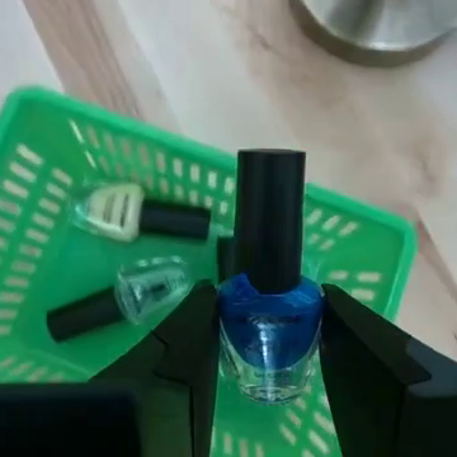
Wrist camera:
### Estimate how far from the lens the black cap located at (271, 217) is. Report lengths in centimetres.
8.7 centimetres

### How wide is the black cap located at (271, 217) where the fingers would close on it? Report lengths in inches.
0.6 inches

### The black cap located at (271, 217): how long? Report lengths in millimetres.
30 millimetres

